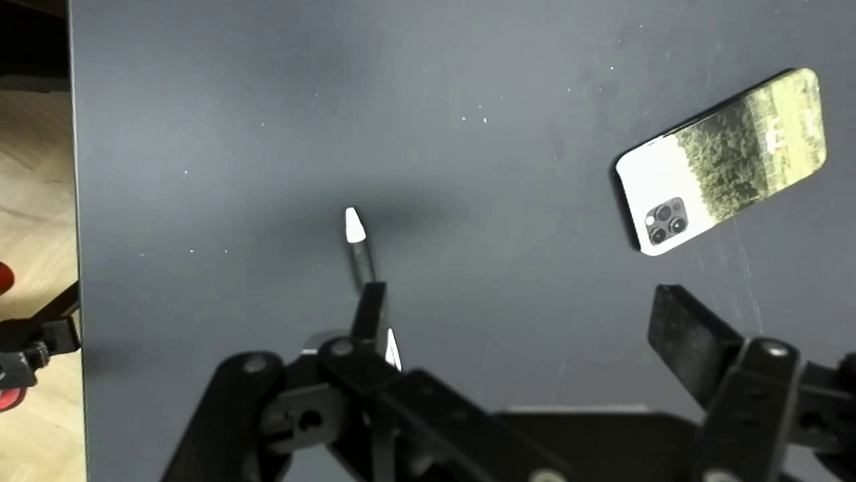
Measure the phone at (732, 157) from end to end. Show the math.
Actual span ≈ 15.0 cm
Opposite edges: (629, 211), (820, 112)
Span in the image = √((820 − 629)² + (211 − 112)²) = 215 px
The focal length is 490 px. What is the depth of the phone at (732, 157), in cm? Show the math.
Distance from the camera = focal length × actual span / span in the image = 490 × 15.0 / 215 = 34.2 cm
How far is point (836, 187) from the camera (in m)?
0.37
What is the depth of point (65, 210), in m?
0.92
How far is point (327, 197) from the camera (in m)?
0.28
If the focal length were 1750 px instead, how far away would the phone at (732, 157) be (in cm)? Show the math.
Distance from the camera = focal length × actual span / span in the image = 1750 × 15.0 / 215 = 122.1 cm
